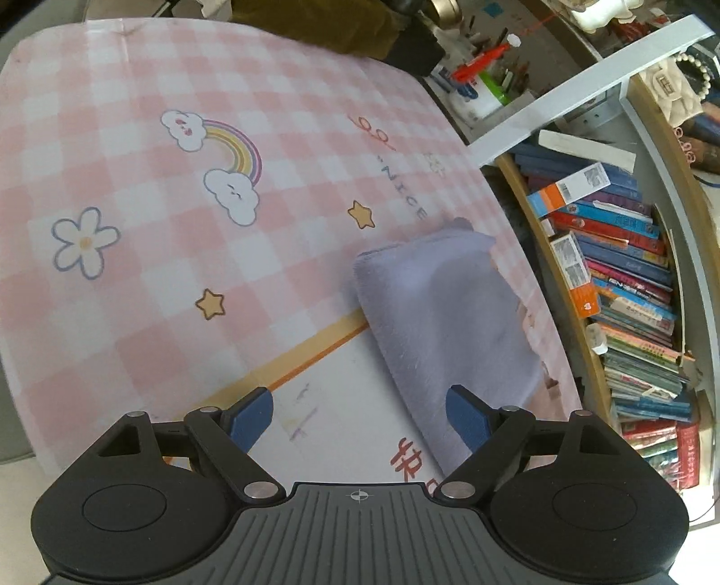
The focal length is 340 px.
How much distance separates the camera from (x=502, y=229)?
458 millimetres

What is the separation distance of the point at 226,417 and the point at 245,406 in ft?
0.044

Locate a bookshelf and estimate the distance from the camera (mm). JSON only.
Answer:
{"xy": [630, 278], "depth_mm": 447}

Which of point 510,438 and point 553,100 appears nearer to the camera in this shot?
point 510,438

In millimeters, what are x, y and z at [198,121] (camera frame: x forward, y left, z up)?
(184, 111, 130)

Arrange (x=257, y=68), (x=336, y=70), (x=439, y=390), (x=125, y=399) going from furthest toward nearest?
1. (x=336, y=70)
2. (x=257, y=68)
3. (x=439, y=390)
4. (x=125, y=399)

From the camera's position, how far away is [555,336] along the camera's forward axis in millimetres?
477

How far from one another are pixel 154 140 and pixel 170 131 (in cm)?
1.4

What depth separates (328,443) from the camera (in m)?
0.175

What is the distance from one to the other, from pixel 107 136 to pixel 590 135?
0.835 meters

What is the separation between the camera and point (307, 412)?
0.569 feet

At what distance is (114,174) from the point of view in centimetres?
13.9

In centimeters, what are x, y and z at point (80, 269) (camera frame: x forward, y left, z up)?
(11.8, 13.3, 2.0)

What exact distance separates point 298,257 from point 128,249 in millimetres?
103

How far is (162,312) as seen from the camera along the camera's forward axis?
141mm

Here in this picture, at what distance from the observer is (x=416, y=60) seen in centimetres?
46.2

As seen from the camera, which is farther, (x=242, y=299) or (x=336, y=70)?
(x=336, y=70)

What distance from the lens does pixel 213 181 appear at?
0.594 feet
